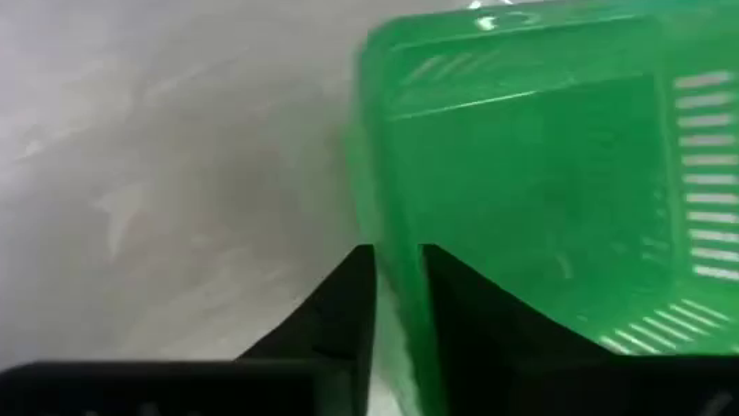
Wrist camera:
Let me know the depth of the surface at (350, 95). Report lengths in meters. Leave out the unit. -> 0.135
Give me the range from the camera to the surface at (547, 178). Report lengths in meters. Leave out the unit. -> 0.144
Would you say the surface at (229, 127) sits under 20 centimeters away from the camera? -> yes
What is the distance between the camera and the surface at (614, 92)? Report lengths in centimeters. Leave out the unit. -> 14.8
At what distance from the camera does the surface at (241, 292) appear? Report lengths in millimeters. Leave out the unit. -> 129
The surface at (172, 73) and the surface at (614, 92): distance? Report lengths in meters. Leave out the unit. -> 0.138
